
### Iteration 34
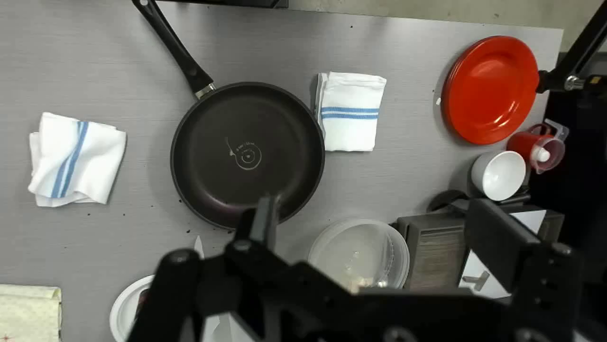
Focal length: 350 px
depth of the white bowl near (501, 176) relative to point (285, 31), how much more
179 millimeters behind.
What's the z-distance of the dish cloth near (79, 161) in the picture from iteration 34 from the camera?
Its depth is about 613 millimeters.
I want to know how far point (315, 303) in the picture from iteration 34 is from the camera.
About 84 millimeters from the camera.

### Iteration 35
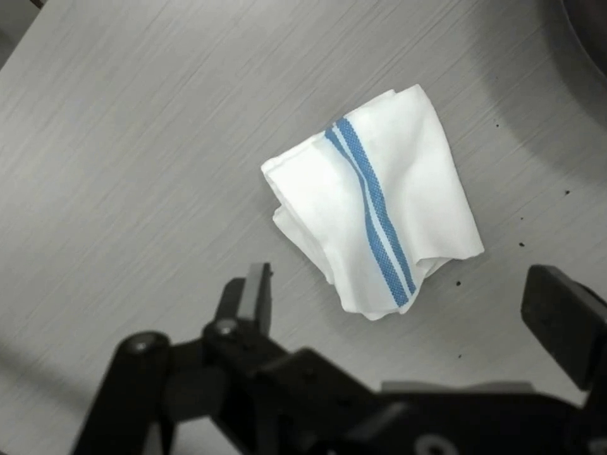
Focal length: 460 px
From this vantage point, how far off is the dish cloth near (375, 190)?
It's 317 millimeters away.
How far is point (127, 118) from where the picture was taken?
It's about 375 millimeters away.

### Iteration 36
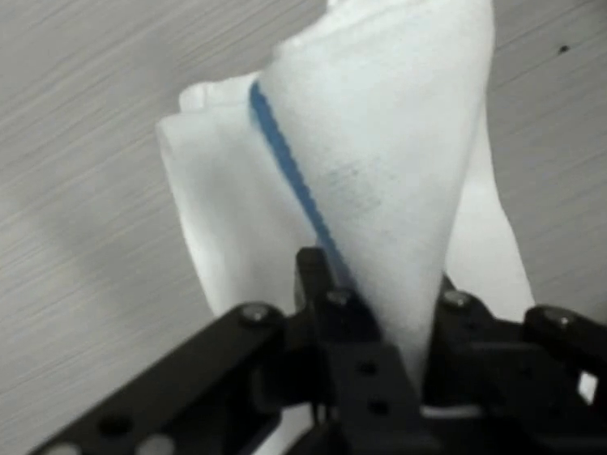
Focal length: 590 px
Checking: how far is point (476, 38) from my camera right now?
It's roughly 144 millimeters from the lens.
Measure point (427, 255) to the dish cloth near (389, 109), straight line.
I'd say 35 millimeters.
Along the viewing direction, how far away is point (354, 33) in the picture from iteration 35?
Approximately 342 millimeters.
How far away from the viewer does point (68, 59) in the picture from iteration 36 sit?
It's roughly 252 millimeters from the lens.
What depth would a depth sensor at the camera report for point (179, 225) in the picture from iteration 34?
Close to 746 millimeters.
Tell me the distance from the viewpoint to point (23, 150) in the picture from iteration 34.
I'd estimate 633 millimeters.
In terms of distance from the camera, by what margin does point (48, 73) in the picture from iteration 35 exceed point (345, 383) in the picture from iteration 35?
Close to 273 millimeters.
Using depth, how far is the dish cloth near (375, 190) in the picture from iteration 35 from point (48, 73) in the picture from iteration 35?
267 millimeters or so.
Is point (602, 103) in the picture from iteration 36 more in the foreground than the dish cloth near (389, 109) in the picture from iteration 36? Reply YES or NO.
NO
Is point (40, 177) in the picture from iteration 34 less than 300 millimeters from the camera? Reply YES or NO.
NO
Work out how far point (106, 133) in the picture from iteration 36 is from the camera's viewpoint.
271 millimeters or so.
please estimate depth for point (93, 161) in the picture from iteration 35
That's 391 millimeters.
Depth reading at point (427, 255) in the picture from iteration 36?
About 138 millimeters.
